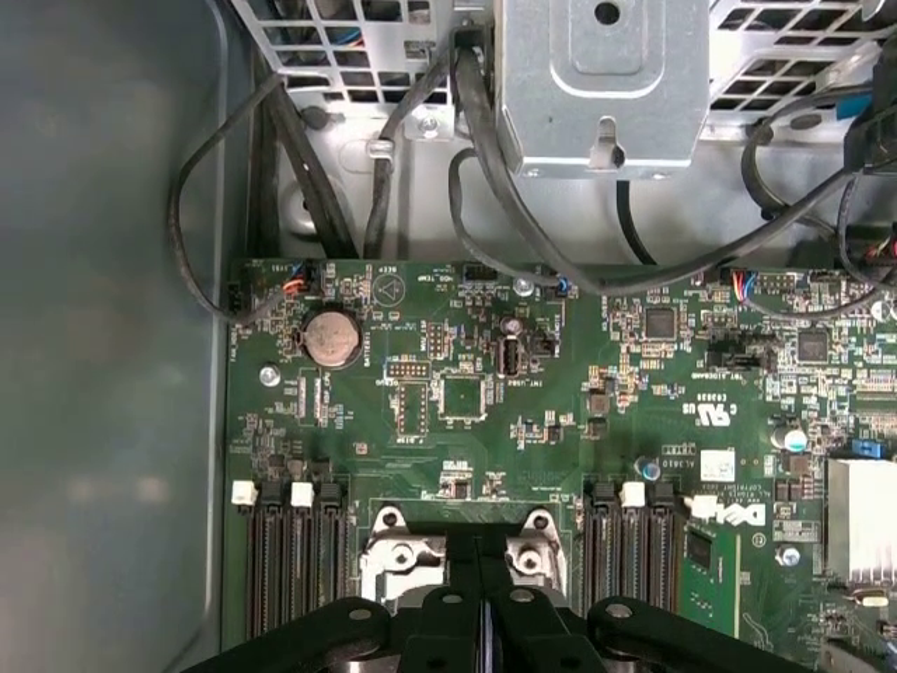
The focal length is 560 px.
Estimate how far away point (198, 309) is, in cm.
19.0
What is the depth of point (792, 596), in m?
0.206
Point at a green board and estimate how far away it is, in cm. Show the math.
Location: (428, 431)
Opposite edges: (227, 394), (825, 480)
Size in pixels = sqrt((825 - 227)^2 + (480 - 394)^2) = 604 px
True size: about 22.7 cm
Distance from the camera = focal length * true size / size in pixels = 560 * 22.7 / 604 = 21.0 cm
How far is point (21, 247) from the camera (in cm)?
11.0
